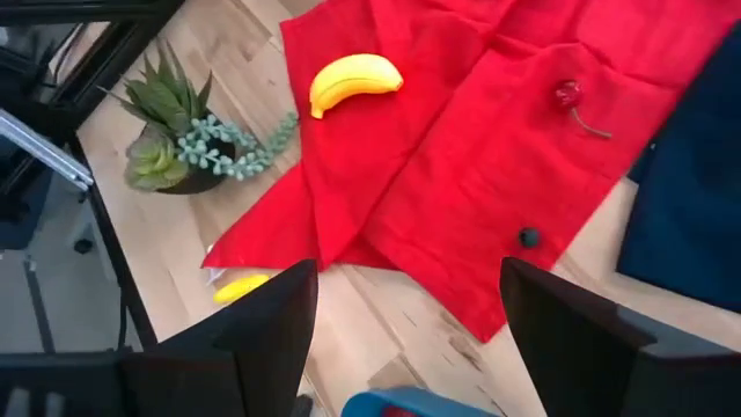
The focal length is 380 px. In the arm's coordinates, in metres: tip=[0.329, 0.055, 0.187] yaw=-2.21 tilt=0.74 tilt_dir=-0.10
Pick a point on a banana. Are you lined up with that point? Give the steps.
Banana: at (353, 81)
Going straight down, the gripper lands at: (504, 293)
Error right in the picture ≈ -0.112 m
Error up in the picture ≈ 0.189 m
Picture right, in the arm's axes = (cos(yaw), sin(yaw)) = (cos(-2.21), sin(-2.21)) = (-0.597, -0.803)
Picture up, in the arm's axes = (-sin(yaw), cos(yaw)) = (0.803, -0.597)
Move = error right × picture right + error up × picture up = -0.112 × (-0.597, -0.803) + 0.189 × (0.803, -0.597) = (0.219, -0.023) m
New position = tip + move = (0.329, 0.055) + (0.219, -0.023) = (0.548, 0.032) m
Distance to move = √(0.219² + (-0.023)²) = 0.220 m
Lined up (within 0.02 m)? 0.220 ≥ 0.02, so no
